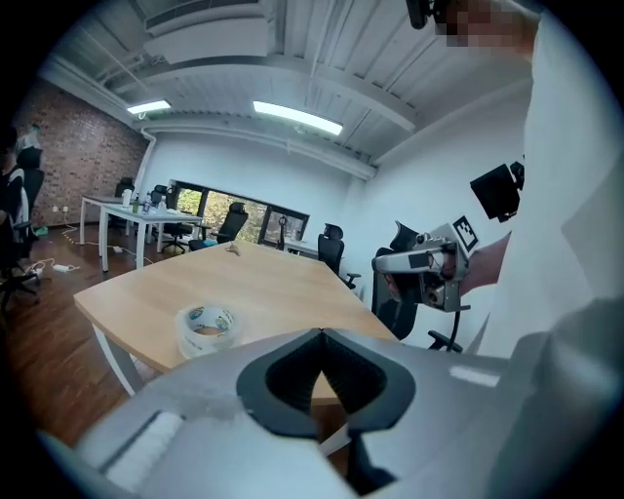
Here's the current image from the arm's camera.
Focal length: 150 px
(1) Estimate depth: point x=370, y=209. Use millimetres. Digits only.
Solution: 2196
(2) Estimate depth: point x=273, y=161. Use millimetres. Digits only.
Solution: 2612
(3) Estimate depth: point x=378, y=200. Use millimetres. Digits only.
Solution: 2036
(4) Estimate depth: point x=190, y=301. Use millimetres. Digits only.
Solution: 262
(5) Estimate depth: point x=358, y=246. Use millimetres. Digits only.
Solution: 2303
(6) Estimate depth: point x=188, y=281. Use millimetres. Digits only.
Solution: 333
